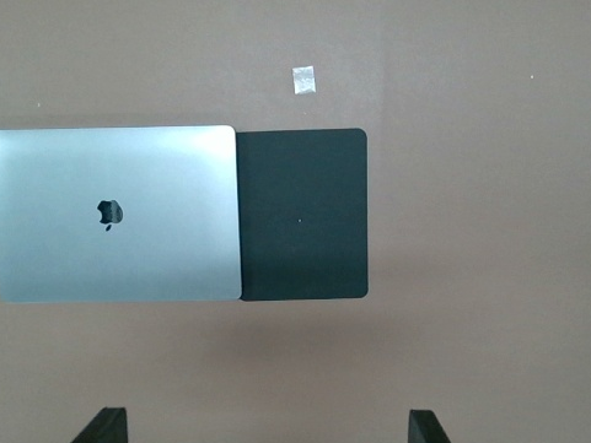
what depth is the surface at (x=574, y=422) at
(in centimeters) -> 61.4 cm
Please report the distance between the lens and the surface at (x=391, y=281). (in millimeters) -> 590 mm
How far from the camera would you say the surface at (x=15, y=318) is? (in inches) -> 23.7 in
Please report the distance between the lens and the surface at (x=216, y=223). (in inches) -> 22.4 in
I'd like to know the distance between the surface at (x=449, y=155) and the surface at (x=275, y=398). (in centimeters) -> 37.6 cm
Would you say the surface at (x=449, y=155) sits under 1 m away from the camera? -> yes
